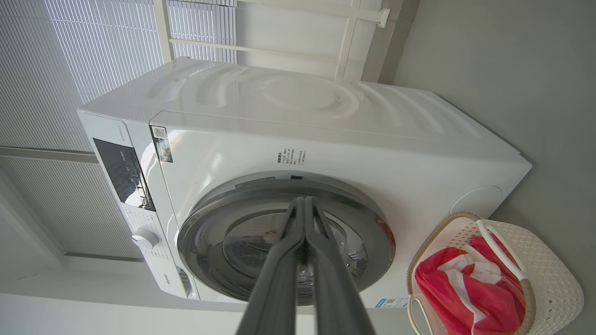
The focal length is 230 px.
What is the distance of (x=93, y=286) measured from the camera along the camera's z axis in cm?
174.7

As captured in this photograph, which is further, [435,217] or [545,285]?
[435,217]

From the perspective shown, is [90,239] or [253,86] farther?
[90,239]

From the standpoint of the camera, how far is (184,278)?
2.105ft

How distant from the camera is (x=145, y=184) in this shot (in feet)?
1.45

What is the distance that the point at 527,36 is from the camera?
443 mm

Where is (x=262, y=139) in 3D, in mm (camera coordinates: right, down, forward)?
(-56, -43, 376)

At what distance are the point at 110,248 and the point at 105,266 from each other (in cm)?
15.7

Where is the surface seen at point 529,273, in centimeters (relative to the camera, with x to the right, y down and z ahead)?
(32.9, 15.3, 30.8)

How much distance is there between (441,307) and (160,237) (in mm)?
613

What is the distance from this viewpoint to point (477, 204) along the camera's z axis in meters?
0.46

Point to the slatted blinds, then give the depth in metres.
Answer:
(92, 47), 1.105 metres

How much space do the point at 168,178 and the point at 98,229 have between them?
197.5cm

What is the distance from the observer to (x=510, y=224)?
0.40 metres

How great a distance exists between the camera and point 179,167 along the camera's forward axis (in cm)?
41.1

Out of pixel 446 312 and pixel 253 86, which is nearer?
pixel 446 312

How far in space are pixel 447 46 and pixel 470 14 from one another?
10.1 cm

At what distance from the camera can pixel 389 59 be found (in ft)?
3.24
